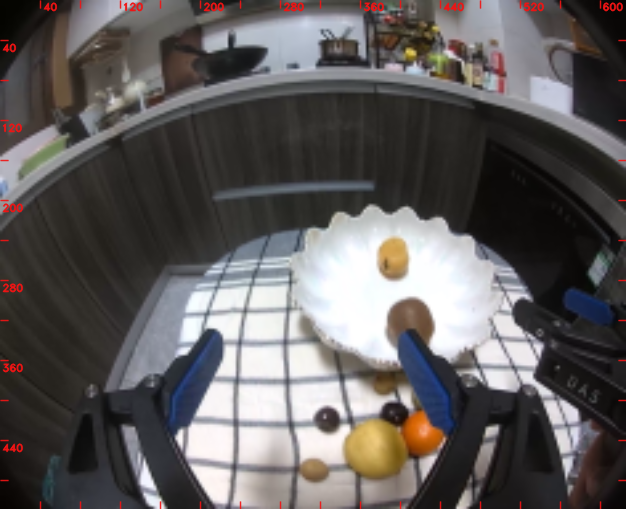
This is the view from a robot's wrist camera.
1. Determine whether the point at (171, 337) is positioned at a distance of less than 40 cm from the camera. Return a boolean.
false
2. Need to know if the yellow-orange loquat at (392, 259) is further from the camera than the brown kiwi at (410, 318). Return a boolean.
true
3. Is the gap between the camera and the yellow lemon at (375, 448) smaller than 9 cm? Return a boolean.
false
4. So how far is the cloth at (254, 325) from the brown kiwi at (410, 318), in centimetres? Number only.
20.1
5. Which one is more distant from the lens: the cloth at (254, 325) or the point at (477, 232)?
point at (477, 232)
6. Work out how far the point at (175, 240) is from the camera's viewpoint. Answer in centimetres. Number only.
95.8
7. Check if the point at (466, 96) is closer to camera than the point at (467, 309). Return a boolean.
false
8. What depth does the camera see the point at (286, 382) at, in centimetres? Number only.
25.3
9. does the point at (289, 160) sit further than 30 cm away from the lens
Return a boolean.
true
